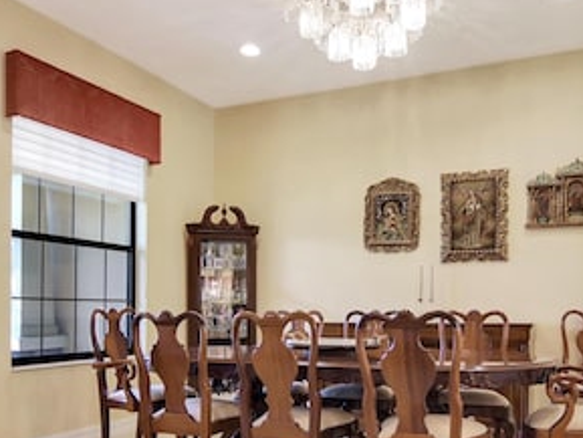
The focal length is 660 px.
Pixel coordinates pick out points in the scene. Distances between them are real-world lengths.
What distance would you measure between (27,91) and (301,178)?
8.93 ft

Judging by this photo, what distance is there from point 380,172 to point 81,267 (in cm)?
273

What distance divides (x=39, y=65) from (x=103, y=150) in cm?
89

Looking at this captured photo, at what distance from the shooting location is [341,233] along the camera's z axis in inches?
243

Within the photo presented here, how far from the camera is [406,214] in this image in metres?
5.87

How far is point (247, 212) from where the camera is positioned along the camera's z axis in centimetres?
664

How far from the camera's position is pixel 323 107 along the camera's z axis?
6374 millimetres

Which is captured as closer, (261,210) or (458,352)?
(458,352)

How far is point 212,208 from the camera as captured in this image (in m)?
6.26

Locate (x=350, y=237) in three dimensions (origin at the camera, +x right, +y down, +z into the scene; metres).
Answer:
(0.55, 0.17, 6.14)

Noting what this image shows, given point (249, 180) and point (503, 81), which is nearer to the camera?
point (503, 81)

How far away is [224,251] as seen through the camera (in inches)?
250

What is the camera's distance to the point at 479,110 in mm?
5685

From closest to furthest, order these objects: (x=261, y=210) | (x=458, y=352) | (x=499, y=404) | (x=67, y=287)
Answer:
(x=458, y=352) < (x=499, y=404) < (x=67, y=287) < (x=261, y=210)

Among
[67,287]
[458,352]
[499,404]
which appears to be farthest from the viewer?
[67,287]

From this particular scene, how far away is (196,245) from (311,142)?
4.88ft

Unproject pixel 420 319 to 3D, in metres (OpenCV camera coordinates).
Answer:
(0.54, 0.42, 2.70)

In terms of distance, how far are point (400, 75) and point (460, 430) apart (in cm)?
390

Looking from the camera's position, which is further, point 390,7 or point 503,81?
point 503,81

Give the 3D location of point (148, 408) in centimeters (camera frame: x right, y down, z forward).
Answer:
(-75, 100, 344)

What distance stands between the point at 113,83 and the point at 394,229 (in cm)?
270

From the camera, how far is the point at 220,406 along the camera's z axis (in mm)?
3504

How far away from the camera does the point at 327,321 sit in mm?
6099
